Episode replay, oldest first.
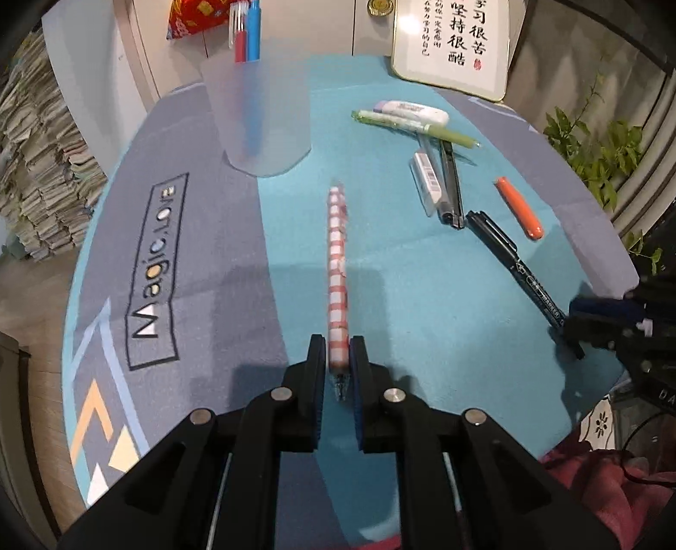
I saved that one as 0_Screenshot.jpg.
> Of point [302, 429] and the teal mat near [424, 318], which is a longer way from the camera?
the teal mat near [424, 318]
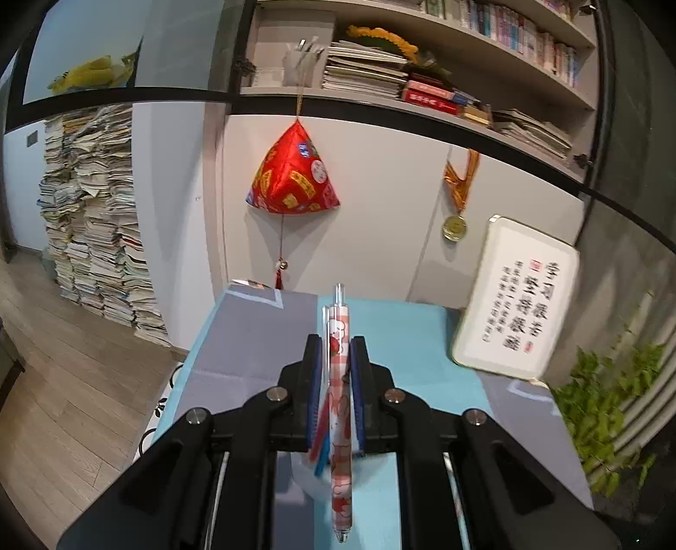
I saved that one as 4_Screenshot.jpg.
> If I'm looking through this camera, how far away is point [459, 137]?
514 mm
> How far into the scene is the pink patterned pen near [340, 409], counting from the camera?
103 mm
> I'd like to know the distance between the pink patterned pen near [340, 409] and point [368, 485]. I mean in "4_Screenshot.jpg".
196 mm
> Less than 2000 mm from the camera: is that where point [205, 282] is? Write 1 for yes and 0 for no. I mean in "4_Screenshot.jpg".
1
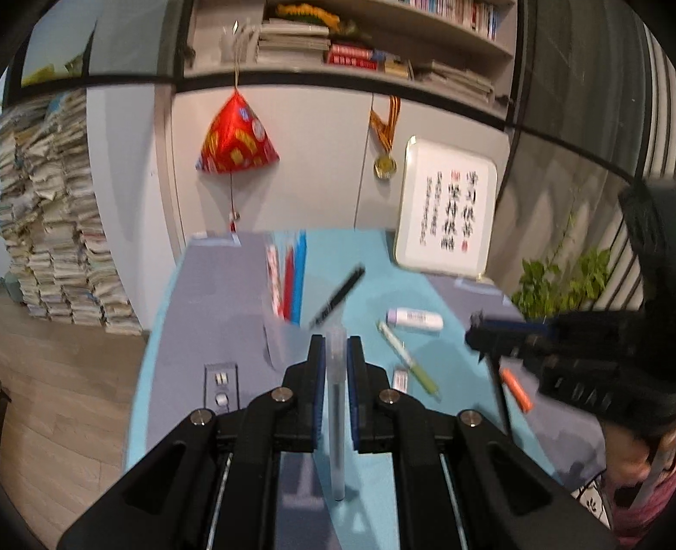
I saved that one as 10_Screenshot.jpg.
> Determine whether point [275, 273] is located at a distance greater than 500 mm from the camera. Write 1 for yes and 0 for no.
0
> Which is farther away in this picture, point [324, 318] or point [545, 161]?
point [545, 161]
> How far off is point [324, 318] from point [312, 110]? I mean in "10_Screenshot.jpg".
557 mm
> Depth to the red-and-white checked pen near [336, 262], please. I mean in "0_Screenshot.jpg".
145 mm
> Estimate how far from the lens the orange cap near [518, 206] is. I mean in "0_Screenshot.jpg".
173 mm
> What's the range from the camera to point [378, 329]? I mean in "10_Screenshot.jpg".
340 mm
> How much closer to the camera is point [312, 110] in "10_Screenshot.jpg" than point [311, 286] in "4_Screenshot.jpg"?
157 mm
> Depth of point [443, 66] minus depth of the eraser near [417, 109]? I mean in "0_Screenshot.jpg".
69 mm
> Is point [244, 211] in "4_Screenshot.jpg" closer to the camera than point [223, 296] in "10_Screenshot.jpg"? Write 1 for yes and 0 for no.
0
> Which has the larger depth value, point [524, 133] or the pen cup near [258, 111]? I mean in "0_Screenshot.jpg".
point [524, 133]
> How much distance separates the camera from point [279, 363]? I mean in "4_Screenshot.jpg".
338 mm
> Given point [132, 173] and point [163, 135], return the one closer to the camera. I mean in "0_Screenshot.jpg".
point [132, 173]
